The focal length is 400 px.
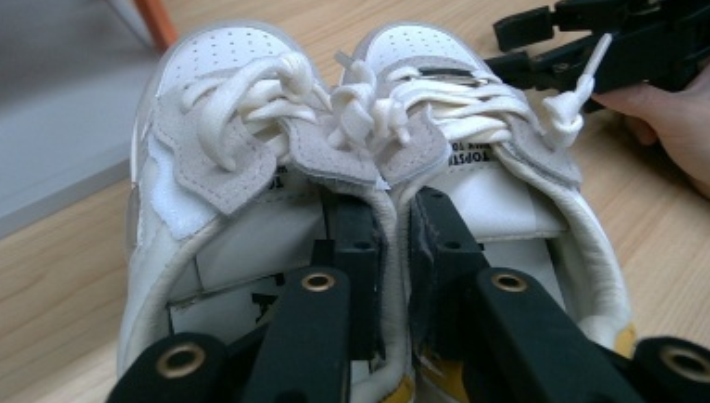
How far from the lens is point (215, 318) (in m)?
0.096

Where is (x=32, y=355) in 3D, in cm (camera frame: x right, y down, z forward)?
(-13.2, 6.3, 16.3)

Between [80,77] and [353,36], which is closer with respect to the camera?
[80,77]

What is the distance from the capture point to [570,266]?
12.2 cm

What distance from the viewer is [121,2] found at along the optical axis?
10.37 inches

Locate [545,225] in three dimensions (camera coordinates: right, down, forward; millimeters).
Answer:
(57, 7, 120)

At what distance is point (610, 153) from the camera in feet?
0.913

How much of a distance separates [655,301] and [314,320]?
239 mm

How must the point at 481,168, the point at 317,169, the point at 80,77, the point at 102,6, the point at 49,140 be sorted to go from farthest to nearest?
the point at 102,6
the point at 80,77
the point at 49,140
the point at 481,168
the point at 317,169

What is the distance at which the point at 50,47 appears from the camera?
23.5 cm

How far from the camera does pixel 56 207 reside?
192mm

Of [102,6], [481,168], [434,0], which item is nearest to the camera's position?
[481,168]

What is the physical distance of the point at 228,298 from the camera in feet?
0.319

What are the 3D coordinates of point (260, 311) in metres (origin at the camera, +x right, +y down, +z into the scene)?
(-0.023, 0.027, 0.099)

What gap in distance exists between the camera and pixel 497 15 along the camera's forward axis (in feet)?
1.129

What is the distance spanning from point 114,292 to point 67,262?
0.089 ft

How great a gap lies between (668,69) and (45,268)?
330mm

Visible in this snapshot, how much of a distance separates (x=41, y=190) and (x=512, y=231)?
0.208 meters

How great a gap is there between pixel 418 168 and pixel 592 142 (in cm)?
24.0

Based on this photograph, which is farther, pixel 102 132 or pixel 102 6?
pixel 102 6

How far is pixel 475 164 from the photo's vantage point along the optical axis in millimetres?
125

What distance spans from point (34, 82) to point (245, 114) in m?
0.202

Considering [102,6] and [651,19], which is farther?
[102,6]
